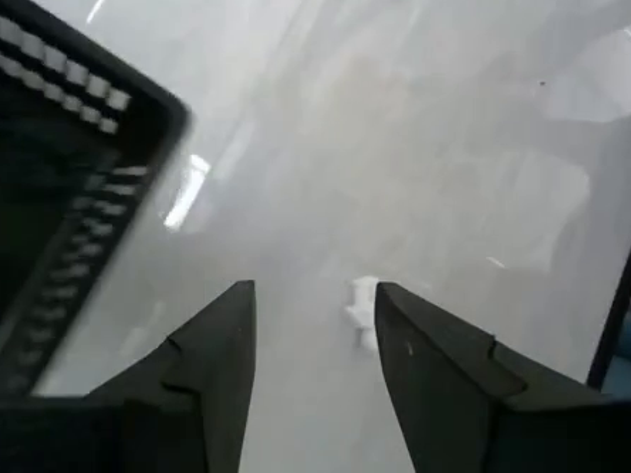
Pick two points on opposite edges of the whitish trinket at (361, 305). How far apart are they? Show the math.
Actual size ≈ 3.3 cm
Edges: (360, 345), (362, 277)
Apparent size = √((362 - 360)² + (345 - 277)²) = 68 px
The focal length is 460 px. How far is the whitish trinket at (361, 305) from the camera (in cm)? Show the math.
Distance from the camera = focal length · actual size / apparent size = 460 · 3.3 / 68 = 22.3 cm
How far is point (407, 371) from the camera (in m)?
0.087
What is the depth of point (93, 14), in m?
0.175
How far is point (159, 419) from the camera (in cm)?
4.3
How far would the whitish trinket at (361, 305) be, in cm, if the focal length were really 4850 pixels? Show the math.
Distance from the camera = focal length · actual size / apparent size = 4850 · 3.3 / 68 = 235.4 cm
